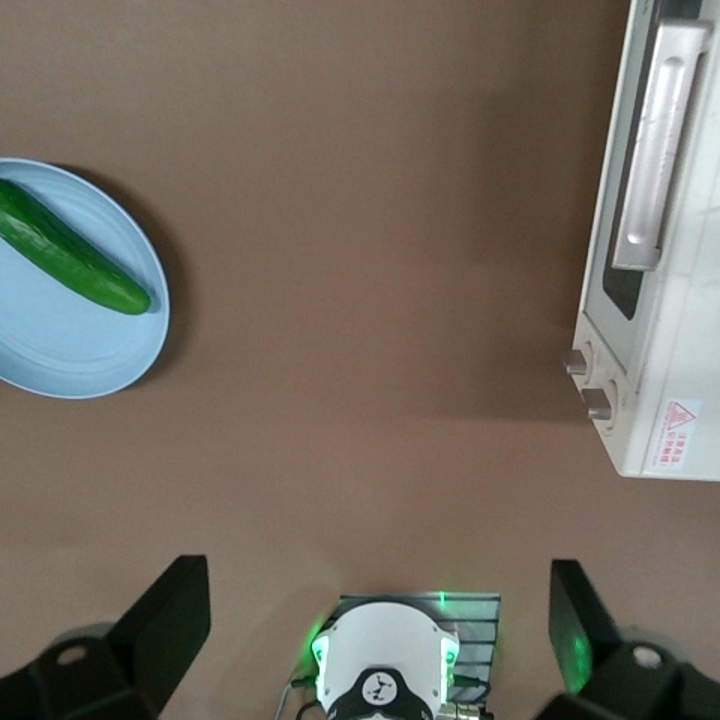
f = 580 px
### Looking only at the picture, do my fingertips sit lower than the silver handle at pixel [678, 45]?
yes

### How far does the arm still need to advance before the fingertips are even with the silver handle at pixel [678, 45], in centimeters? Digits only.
17.2

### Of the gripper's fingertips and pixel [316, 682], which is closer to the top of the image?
the gripper's fingertips

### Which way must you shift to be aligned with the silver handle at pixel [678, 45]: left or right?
right

